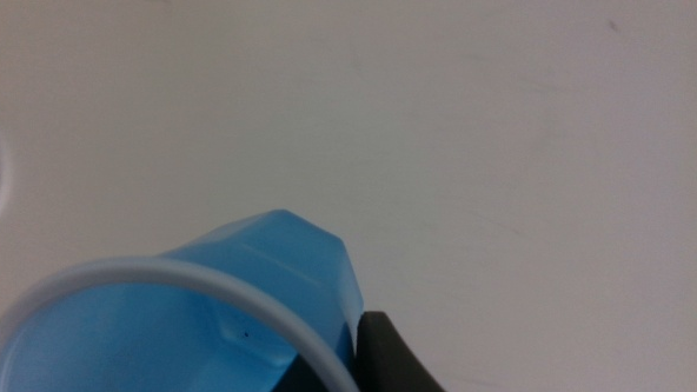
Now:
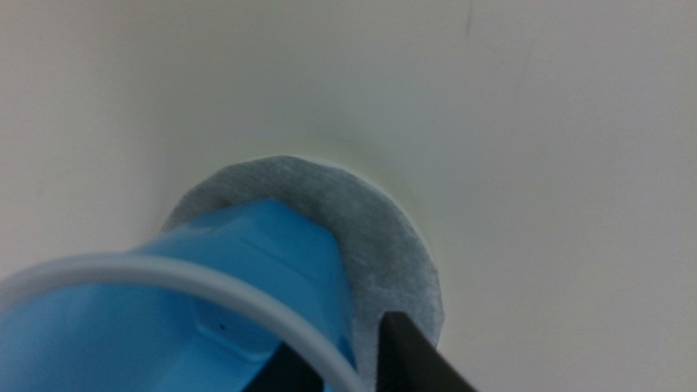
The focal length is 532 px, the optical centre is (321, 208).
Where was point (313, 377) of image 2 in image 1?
on the gripper
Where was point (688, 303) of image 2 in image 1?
[132, 118]
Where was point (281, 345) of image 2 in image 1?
on the gripper
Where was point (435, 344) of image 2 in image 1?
on the gripper
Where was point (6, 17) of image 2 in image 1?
out of view
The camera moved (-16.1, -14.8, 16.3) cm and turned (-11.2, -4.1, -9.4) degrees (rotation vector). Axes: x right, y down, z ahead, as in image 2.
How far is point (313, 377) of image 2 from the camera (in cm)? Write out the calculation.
In image 1: it moves with the camera, so can't triangulate
Depth by eye ~ 9.5 cm
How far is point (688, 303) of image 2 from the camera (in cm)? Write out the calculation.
In image 1: (132, 118)
Lens distortion: small
Corrected for the turn = (132, 118) rotated by (11.2, 4.1, 9.4) degrees = (190, -19)
Shift in x = 190 - 688 = -498 px
Pixels from centre = 190 - 321 = -131 px
Depth = (focal length * move right - pixels from centre * move ahead) / shift = (532 * (-16.1) - (-131) * 16.3) / (-498) = (-8565.2 - (-2135.3)) / (-498) = -6429.9 / (-498) = 12.9 cm
